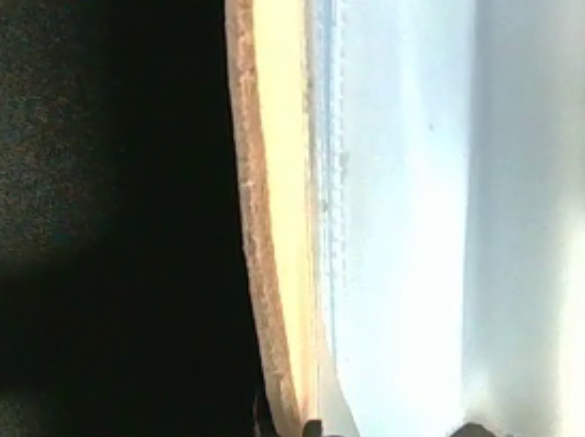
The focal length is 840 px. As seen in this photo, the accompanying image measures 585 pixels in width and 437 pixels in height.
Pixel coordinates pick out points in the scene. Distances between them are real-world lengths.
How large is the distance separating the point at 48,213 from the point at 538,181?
75 mm

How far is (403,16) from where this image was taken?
10.9 centimetres

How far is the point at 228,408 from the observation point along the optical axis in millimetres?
121

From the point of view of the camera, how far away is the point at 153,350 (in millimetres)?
110

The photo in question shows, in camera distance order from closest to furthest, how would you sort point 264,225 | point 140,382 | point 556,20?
point 264,225
point 140,382
point 556,20

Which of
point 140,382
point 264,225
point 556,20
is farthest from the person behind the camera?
point 556,20

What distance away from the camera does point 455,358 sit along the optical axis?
0.429ft

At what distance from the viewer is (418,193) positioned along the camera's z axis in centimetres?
11.7

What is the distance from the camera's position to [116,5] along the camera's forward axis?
0.331ft

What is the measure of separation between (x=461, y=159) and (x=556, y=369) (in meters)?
0.036

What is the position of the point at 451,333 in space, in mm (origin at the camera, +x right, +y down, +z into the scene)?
(24, 17, 129)

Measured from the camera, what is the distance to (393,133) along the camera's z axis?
0.357ft

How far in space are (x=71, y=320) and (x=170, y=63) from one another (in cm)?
3.5

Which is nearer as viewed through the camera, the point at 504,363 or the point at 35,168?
the point at 35,168

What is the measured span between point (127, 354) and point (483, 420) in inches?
2.37

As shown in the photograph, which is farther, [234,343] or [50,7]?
[234,343]

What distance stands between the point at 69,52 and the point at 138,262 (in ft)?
0.090

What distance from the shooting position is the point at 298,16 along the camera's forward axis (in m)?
0.090

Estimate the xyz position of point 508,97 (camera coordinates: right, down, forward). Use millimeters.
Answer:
(34, -19, 131)

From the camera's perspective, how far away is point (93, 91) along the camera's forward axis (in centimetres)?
10.0

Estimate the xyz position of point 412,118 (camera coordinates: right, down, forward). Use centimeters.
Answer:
(1.6, -1.4, 11.4)

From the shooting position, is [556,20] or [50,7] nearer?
[50,7]

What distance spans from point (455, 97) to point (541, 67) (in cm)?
1.6
